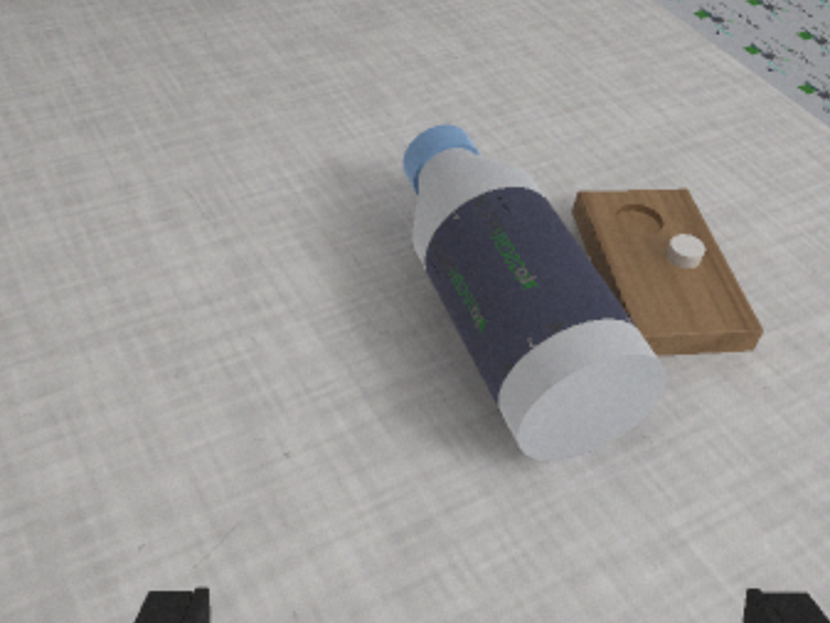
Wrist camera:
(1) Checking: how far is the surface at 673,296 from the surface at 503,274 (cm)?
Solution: 8.8
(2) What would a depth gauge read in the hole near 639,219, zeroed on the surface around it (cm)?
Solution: 0.4
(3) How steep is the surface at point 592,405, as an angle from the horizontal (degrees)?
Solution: 90
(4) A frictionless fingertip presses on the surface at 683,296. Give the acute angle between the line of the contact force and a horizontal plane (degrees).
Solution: 90
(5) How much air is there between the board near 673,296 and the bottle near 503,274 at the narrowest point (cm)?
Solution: 1.8
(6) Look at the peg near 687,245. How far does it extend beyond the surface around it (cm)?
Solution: 0.6
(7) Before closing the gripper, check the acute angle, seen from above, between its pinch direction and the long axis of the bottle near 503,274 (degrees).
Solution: 70
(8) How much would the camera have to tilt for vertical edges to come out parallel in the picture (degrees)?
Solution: 46
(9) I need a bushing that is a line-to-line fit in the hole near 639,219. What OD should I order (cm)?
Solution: 2.0
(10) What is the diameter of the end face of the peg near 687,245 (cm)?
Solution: 1.4
